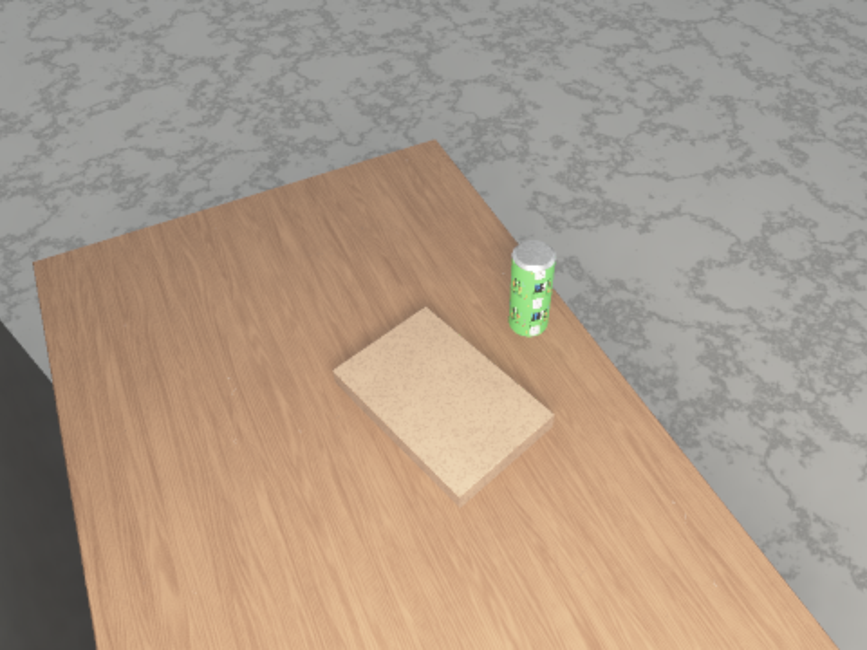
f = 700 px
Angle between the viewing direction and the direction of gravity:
39 degrees
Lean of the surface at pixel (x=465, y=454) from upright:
90 degrees
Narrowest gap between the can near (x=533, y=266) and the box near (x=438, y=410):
6.9 centimetres
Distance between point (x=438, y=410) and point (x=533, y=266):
20.6 centimetres
